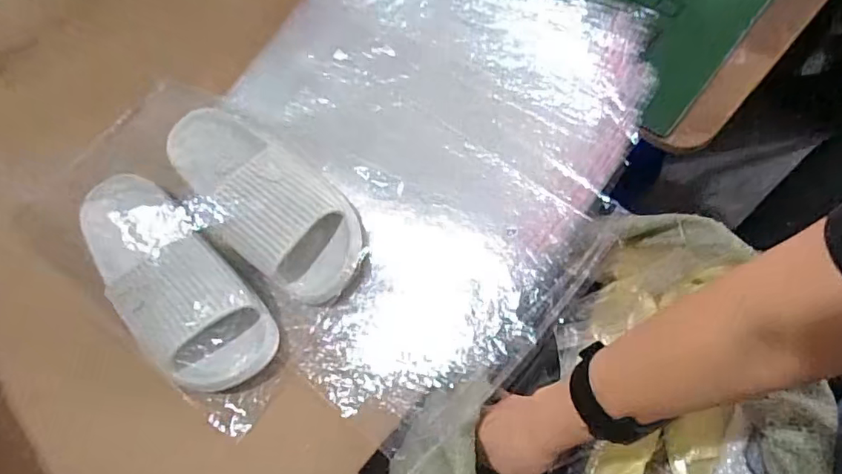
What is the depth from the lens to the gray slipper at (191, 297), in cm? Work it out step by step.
Opposite edges: (87, 193), (251, 381)
Actual span parallel to the image plane: about 23.1 cm
Span in pixels = sqrt((251 - 87)^2 + (381 - 193)^2) = 249 px
Focal length: about 540 px
Distance = focal length * actual span / span in pixels = 540 * 23.1 / 249 = 50.1 cm
